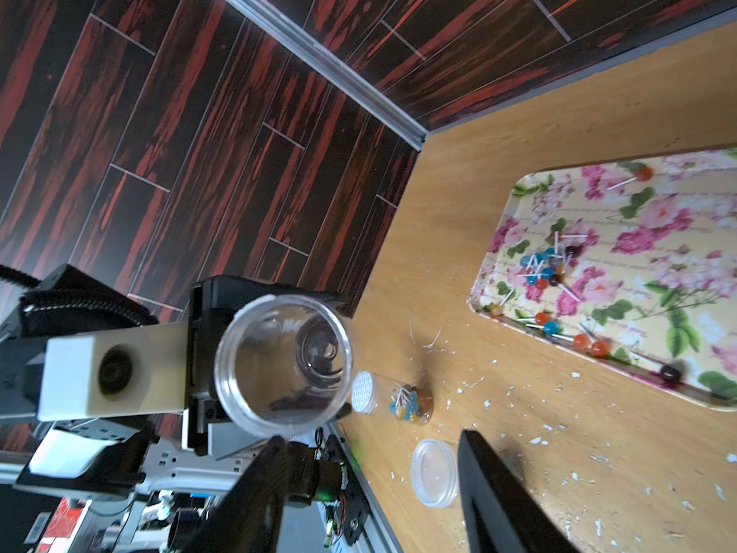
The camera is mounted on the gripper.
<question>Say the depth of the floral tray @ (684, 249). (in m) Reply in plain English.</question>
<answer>The depth of the floral tray @ (684, 249) is 0.292 metres.</answer>
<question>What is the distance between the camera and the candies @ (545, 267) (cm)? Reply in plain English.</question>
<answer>Relative to the camera, the candies @ (545, 267) sits at a depth of 40.2 centimetres.</answer>
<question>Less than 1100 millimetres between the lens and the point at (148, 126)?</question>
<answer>Yes</answer>
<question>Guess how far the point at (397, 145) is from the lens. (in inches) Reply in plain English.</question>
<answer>Relative to the camera, the point at (397, 145) sits at a depth of 34.5 inches.</answer>
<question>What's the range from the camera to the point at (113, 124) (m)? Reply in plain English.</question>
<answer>The distance from the camera to the point at (113, 124) is 0.611 metres.</answer>
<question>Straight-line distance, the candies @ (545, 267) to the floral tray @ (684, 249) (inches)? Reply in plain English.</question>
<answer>The Euclidean distance from the candies @ (545, 267) to the floral tray @ (684, 249) measures 5.1 inches.</answer>
